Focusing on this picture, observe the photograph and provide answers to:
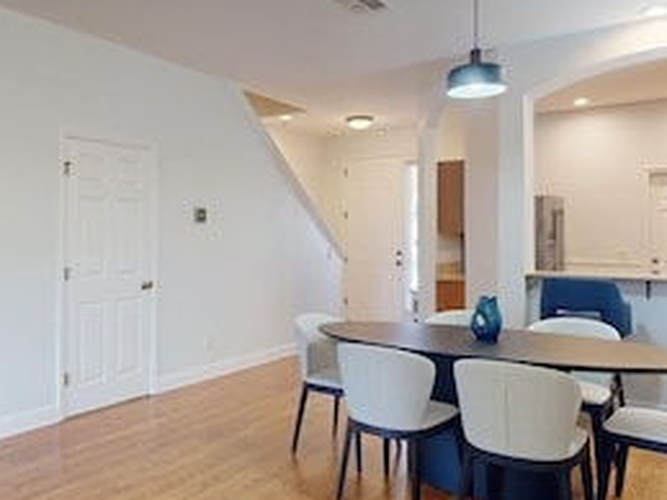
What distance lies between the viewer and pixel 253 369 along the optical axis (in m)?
6.00

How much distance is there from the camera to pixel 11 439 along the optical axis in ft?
12.5

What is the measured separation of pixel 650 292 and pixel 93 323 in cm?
401

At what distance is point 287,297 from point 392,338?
3.33 m

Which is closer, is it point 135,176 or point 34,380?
point 34,380

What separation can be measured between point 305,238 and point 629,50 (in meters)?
3.57

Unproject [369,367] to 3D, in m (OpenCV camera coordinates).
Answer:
(0.14, 0.53, 2.90)

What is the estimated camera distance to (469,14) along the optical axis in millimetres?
4146

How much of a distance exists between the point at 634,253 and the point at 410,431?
529 cm

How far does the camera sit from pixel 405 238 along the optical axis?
8328 mm

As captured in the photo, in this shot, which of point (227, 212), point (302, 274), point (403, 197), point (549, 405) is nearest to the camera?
point (549, 405)

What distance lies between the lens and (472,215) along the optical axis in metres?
4.99

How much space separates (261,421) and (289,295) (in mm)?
2381

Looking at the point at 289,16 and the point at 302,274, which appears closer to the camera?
the point at 289,16

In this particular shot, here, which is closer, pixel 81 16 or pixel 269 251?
pixel 81 16

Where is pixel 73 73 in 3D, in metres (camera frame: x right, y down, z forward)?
(-1.88, -1.27, 4.25)

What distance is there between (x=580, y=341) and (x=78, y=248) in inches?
130

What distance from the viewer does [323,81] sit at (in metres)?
5.78

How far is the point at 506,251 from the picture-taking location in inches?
188

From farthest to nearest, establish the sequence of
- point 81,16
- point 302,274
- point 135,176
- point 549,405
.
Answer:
point 302,274 → point 135,176 → point 81,16 → point 549,405

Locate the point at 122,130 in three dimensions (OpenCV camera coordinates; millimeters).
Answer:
(-1670, -938, 4691)

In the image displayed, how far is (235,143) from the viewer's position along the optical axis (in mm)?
5864

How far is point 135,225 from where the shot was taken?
191 inches
